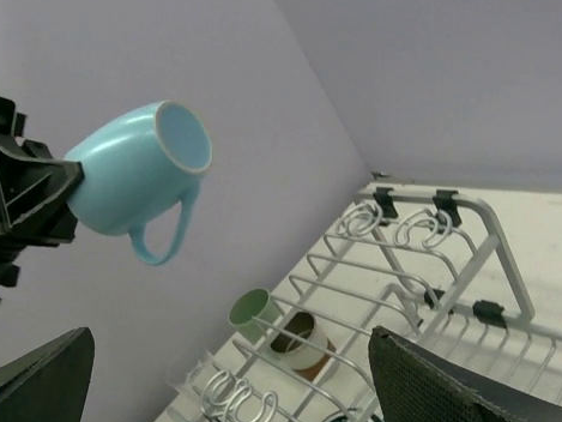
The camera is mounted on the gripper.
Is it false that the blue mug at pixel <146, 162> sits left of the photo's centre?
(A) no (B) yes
(A)
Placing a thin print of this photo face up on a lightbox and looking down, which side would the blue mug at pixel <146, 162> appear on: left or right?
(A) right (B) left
(B)
